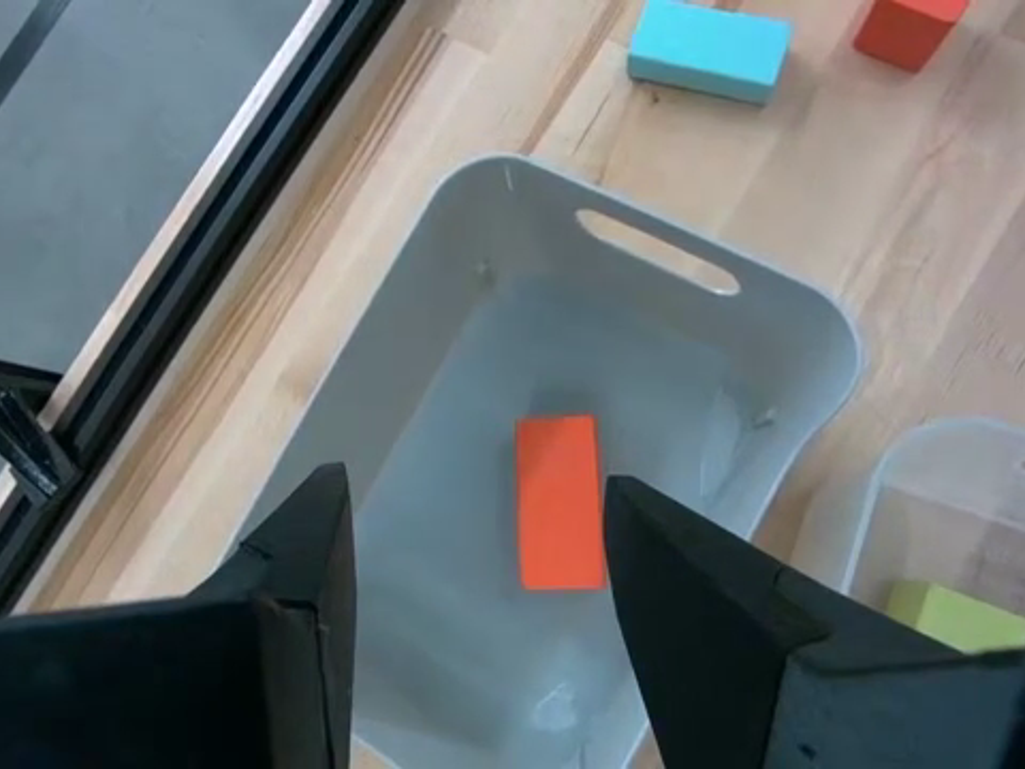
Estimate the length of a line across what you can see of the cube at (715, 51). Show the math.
Real size ≈ 6.1 cm
Opposite edges: (633, 36), (782, 64)
Apparent size = √((782 - 633)² + (64 - 36)²) = 152 px
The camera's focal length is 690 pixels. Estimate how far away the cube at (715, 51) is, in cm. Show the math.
Distance = focal length · real size / apparent size = 690 · 6.1 / 152 = 27.7 cm
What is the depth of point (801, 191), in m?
0.28
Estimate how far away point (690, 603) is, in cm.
7.6
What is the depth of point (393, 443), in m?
0.29
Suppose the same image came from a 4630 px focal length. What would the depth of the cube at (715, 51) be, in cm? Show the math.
Distance = focal length · real size / apparent size = 4630 · 6.1 / 152 = 185.8 cm
